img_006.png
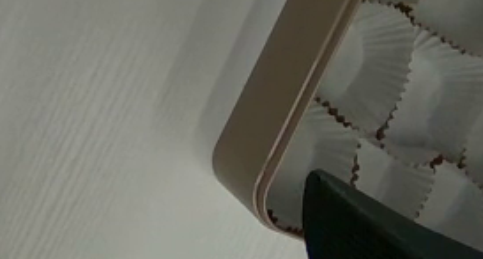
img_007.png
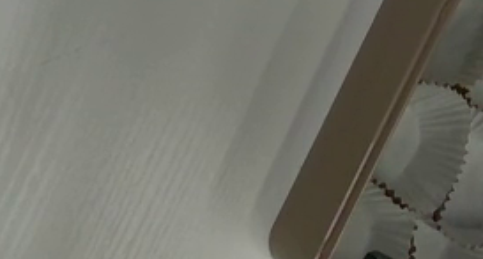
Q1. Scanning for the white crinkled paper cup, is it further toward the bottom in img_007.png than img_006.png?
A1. yes

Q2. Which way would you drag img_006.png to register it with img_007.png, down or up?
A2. down

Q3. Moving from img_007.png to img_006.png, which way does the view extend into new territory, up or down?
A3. down

